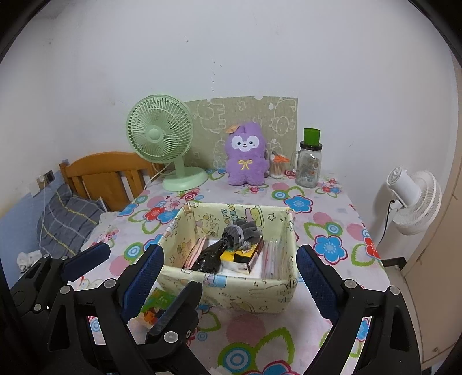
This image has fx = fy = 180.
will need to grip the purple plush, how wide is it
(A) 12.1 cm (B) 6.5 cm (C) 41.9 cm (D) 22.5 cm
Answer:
A
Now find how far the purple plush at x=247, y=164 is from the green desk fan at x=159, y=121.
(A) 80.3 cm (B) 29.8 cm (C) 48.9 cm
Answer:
B
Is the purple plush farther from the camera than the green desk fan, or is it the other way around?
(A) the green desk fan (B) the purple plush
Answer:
B
